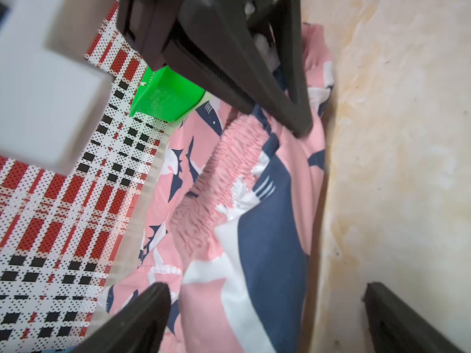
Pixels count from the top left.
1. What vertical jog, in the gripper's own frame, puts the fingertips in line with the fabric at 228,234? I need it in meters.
Up 0.025 m
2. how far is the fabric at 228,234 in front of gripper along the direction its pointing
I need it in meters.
Roughly 0.010 m
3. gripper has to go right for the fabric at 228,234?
No
